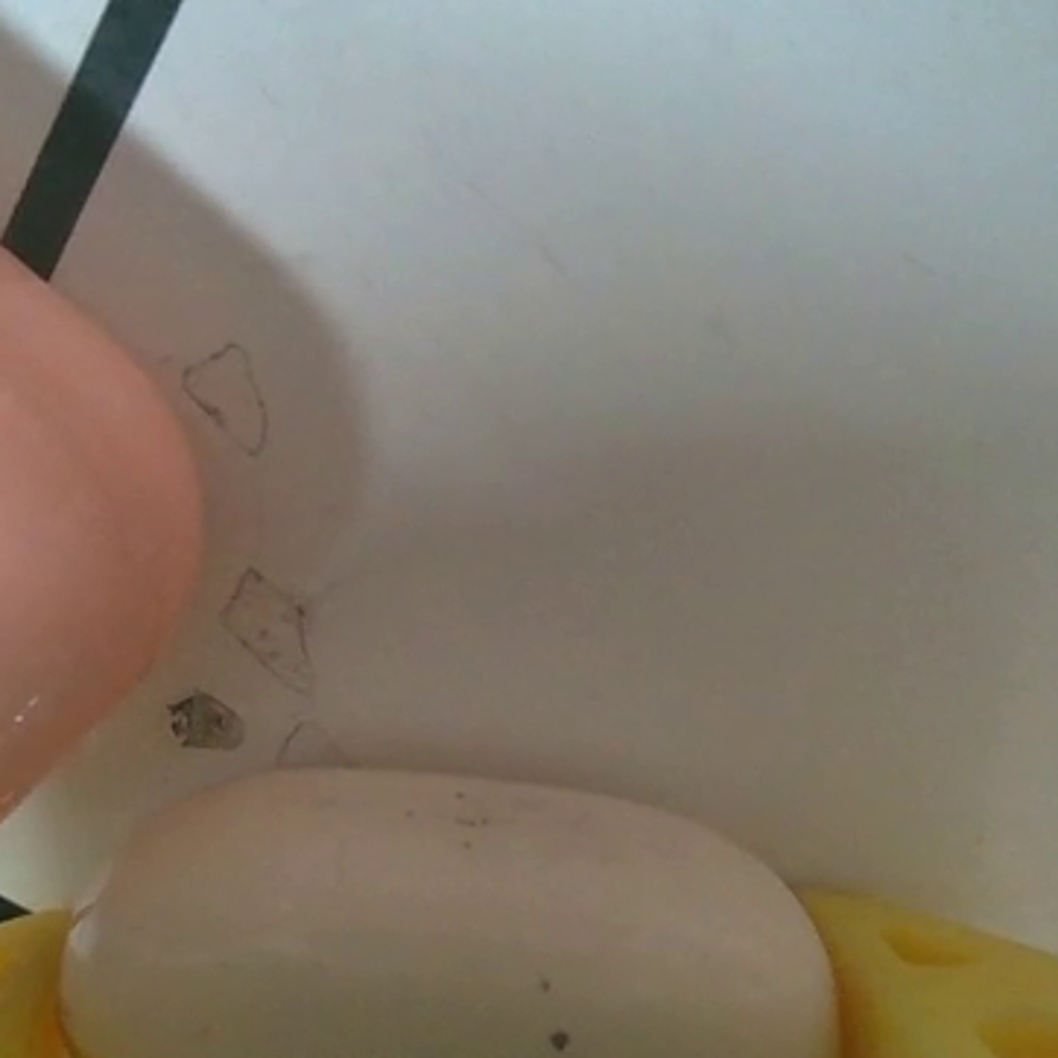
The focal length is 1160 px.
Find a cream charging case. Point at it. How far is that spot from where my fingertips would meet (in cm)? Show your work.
Where the fingertips would meet: pixel (436, 967), depth ≈ 9.3 cm
Cream charging case: pixel (369, 998), depth ≈ 6.9 cm
Forward = object depth - fingertip depth = 6.9 - 9.3 = -2.4 cm
Right of the fingertips ≈ -0.5 cm
Down from the fingertips ≈ -0.7 cm
Straight-line distance = √(forward² + right² + down²) = √((-2.4)² + (-0.5)² + (-0.7)²) = 2.5 cm
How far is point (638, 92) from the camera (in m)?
0.07
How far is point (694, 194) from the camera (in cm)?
7.2
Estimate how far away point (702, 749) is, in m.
0.09
